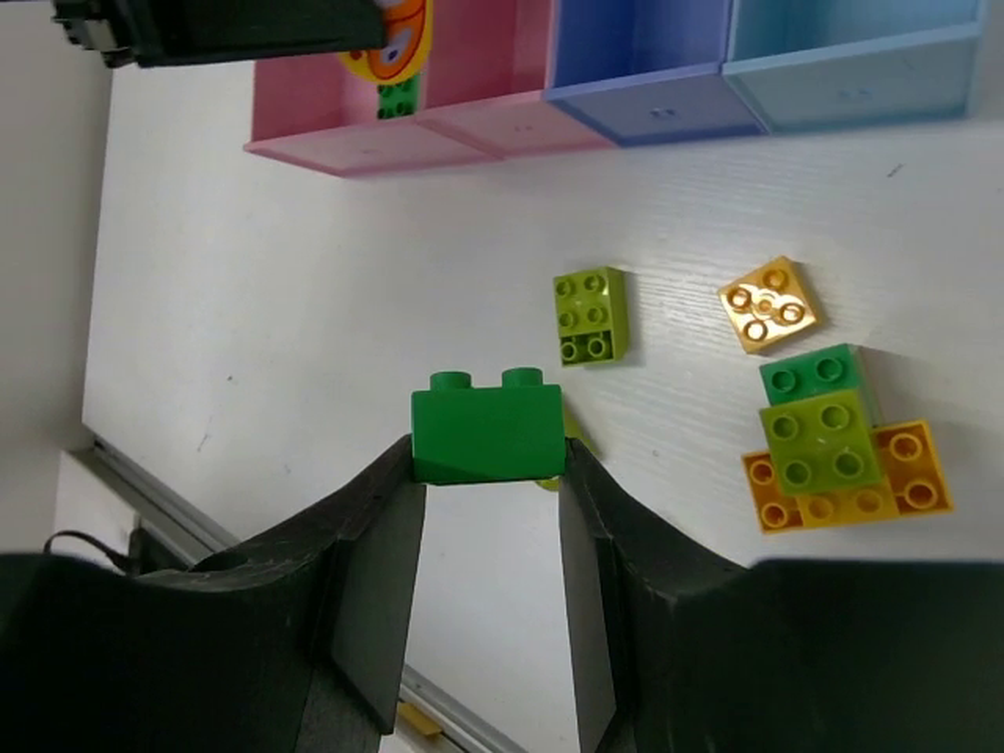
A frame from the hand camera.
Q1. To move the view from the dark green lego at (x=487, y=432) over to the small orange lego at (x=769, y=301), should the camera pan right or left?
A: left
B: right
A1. B

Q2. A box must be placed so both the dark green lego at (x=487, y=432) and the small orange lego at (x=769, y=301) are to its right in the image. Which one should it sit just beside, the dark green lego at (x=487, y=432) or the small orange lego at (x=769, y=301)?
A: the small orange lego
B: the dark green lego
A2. B

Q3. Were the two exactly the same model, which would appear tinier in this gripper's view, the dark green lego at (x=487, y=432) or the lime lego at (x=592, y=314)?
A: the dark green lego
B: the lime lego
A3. B

